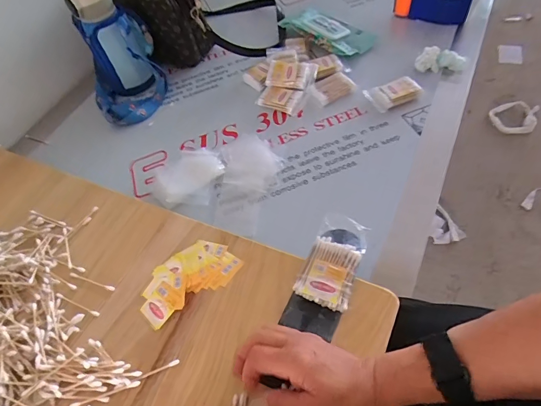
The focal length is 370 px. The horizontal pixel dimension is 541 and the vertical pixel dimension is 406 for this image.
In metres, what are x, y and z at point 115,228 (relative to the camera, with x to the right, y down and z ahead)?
(-0.221, 0.036, 0.525)

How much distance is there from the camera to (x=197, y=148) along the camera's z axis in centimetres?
67.0

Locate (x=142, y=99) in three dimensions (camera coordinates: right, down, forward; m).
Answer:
(-0.266, -0.215, 0.771)

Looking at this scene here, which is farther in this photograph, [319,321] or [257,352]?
[319,321]

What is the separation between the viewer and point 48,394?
1.276ft

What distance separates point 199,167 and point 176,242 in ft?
0.55

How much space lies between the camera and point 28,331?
42.1 cm

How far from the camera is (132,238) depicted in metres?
0.51

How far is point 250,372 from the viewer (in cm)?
34.2

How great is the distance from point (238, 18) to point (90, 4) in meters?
0.38

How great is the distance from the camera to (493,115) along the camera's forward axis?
1.20 m

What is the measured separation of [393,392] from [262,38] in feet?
2.69

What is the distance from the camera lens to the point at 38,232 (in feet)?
1.72

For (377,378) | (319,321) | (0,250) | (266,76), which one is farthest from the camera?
(266,76)

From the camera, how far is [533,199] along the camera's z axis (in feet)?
3.35

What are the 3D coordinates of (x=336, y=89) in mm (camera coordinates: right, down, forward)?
(122, -210, 685)

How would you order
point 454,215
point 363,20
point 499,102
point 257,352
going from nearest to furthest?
point 257,352
point 363,20
point 454,215
point 499,102

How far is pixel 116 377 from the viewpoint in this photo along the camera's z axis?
389 millimetres

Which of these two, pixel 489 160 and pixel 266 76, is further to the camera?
pixel 489 160

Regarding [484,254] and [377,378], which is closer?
[377,378]

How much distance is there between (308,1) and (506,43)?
0.94 metres

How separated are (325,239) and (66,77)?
114.6 centimetres

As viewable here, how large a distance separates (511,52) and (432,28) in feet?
2.75
